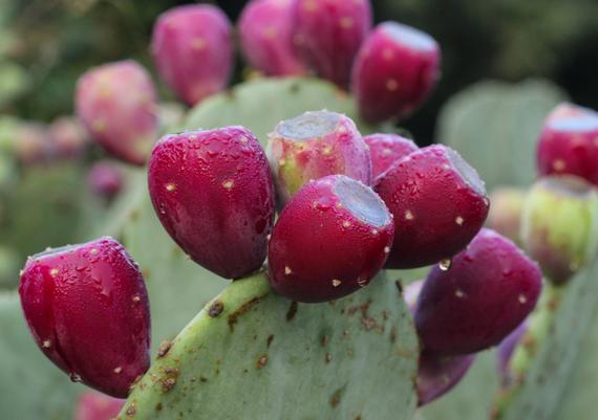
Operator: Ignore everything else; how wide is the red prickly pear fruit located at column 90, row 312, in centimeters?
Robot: Around 4.6cm across.
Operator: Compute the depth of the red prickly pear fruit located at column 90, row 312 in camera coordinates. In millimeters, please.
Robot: 609mm, roughly.
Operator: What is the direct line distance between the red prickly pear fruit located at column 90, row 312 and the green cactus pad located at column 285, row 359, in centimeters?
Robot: The distance is about 8.3cm.
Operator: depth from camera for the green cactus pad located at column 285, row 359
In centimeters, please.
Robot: 64.1cm or so.
